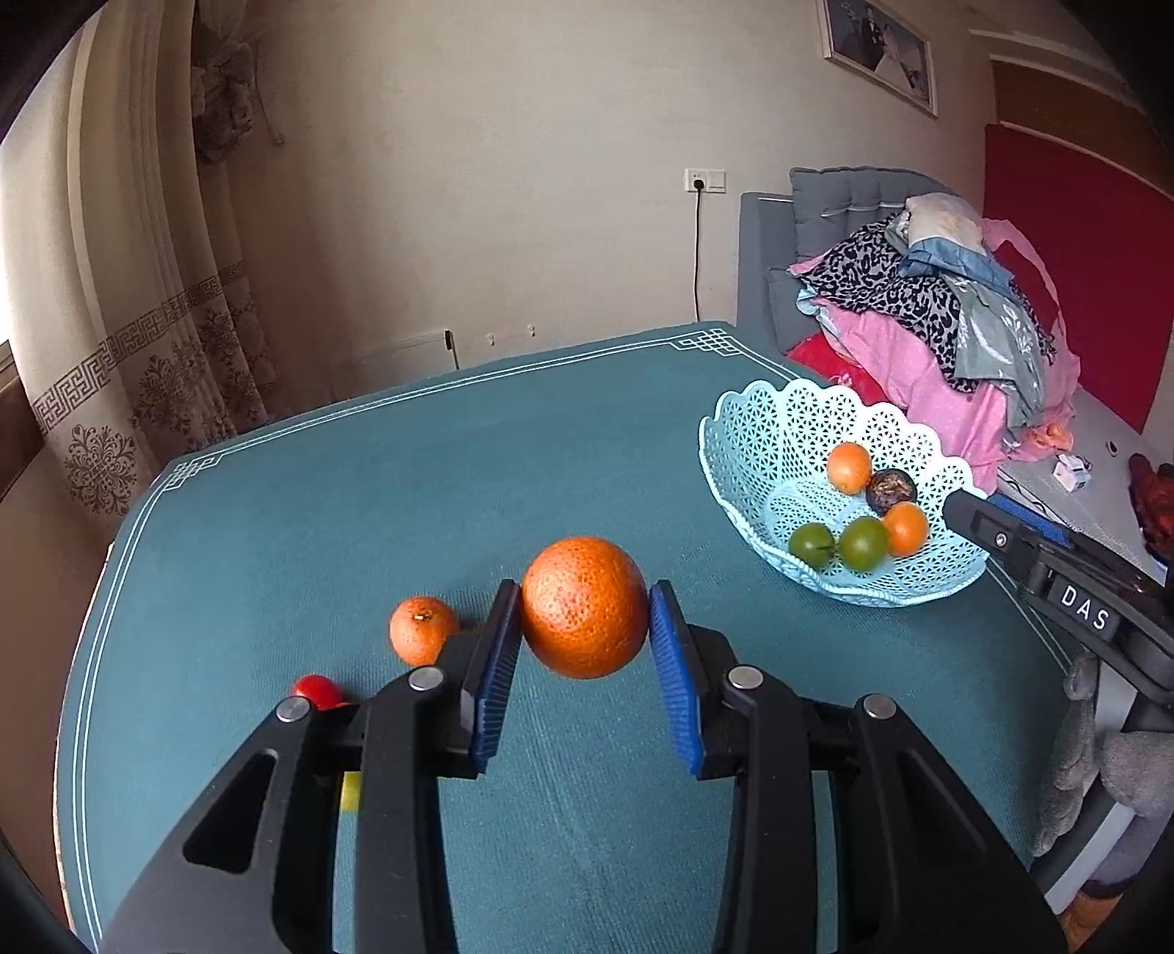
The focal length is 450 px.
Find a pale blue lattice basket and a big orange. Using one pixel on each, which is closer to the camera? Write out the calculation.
Pale blue lattice basket: at (768, 442), depth ≈ 33.0 cm
Big orange: at (585, 597), depth ≈ 10.7 cm
Depths: 10.7 < 33.0
Answer: big orange
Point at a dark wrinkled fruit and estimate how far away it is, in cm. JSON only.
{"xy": [890, 485], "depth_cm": 27.3}
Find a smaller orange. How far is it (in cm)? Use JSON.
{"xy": [907, 525], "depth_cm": 23.5}
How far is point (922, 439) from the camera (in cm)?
28.4
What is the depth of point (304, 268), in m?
1.06
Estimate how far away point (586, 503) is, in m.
0.32
